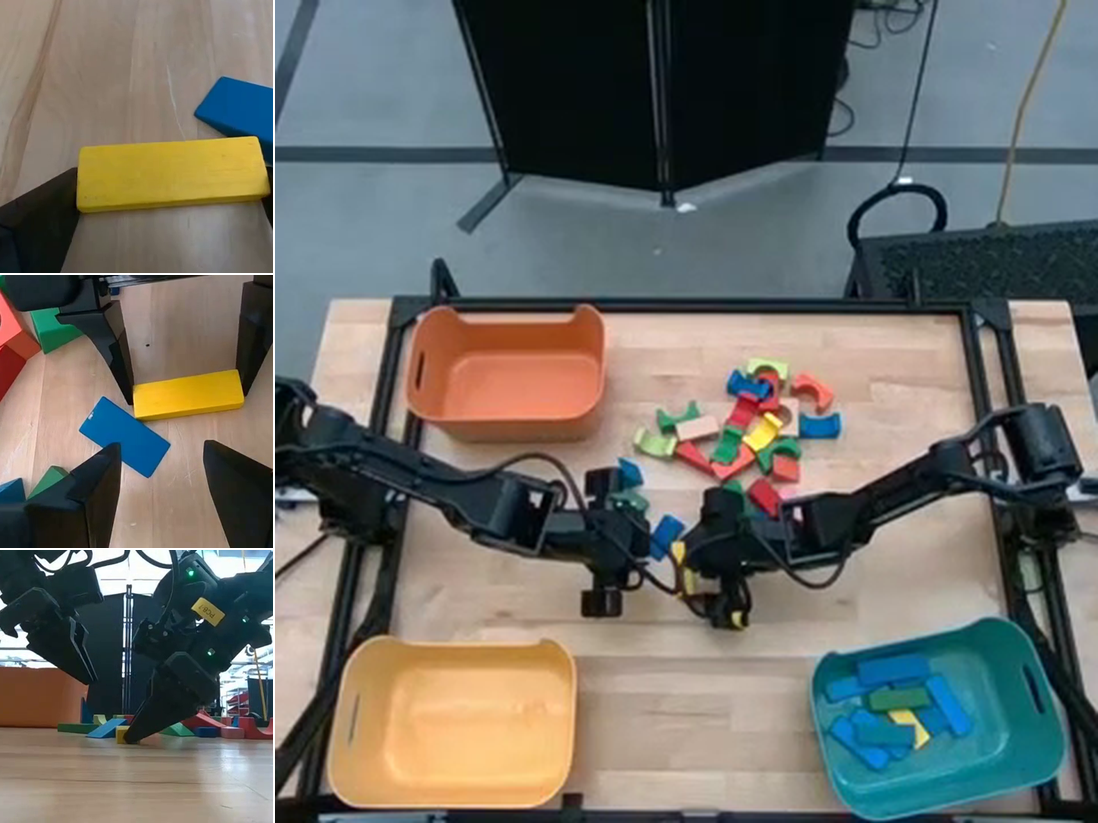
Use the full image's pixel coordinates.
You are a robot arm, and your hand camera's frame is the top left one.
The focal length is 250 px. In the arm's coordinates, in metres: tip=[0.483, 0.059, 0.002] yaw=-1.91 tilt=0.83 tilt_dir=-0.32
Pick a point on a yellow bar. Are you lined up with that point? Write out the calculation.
Yellow bar: pixel (170, 173)
Spot straight below the gripper: (172, 176)
Offset right in the image: about -0.002 m
Offset up in the image: about -0.003 m
Image right, in the arm's axes = (cos(yaw), sin(yaw)) = (cos(-1.91), sin(-1.91)) = (-0.333, -0.943)
Image up, in the arm's axes = (-sin(yaw), cos(yaw)) = (0.943, -0.333)
Move = offset right * image right + offset up * image up = -0.002 * (-0.333, -0.943) + (-0.003) * (0.943, -0.333) = (-0.002, 0.003) m
New position = tip + move = (0.483, 0.059) + (-0.002, 0.003) = (0.481, 0.062) m
Length of the move = sqrt((-0.002)^2 + 0.003^2) = 0.004 m
Lined up (within 0.02 m)? 0.004 < 0.02, so yes
